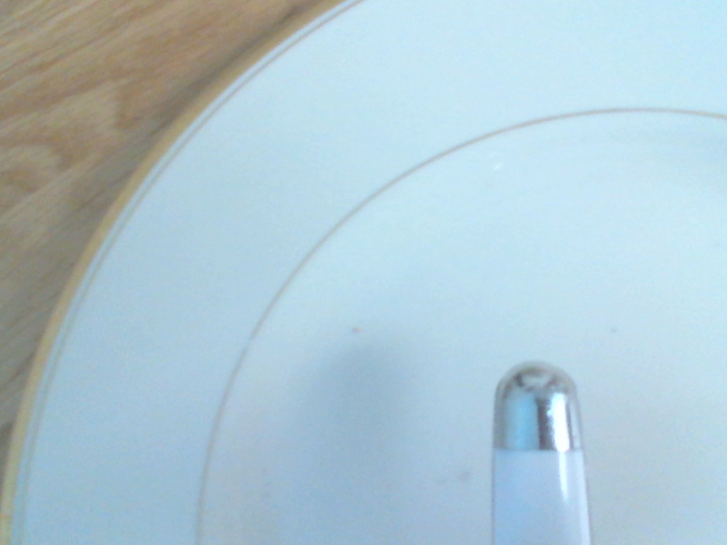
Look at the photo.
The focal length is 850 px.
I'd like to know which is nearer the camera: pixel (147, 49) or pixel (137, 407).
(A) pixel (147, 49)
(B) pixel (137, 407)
(B)
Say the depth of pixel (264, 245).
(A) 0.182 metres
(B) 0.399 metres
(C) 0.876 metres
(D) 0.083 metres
(A)
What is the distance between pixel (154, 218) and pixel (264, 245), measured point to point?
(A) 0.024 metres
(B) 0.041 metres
(A)
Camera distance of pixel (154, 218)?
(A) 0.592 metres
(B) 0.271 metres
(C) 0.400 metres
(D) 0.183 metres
(D)
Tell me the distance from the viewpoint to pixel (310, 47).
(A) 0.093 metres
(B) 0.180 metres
(B)
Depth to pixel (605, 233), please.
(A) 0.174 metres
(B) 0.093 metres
(A)
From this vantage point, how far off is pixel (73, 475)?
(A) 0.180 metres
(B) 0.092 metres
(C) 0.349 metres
(A)
